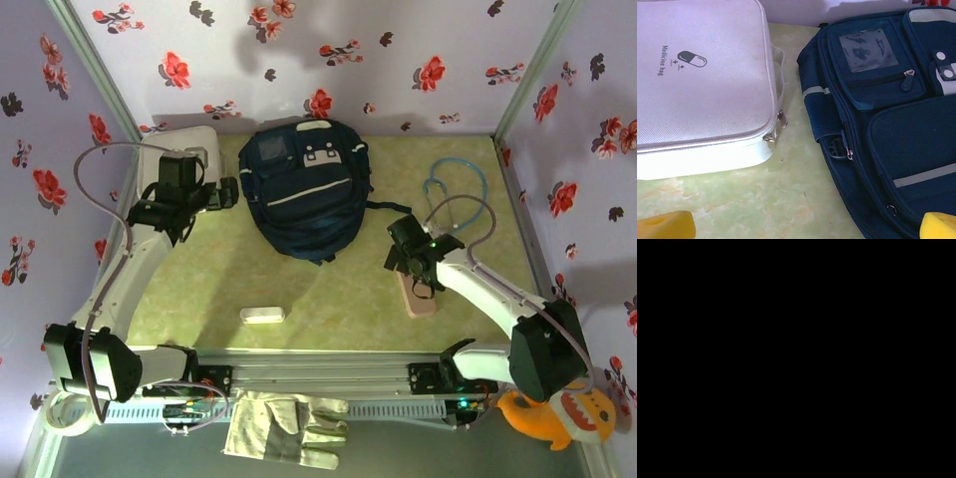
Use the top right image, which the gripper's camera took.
Exercise: find the lateral displacement from the fingertips to the white medicine bag at pixel (689, 81). Use cm. -> left by 14.7
Given the gripper's current pointing direction, how far ahead of the fingertips is the white medicine bag at pixel (689, 81) (cm)? Digits only. -> 20.6
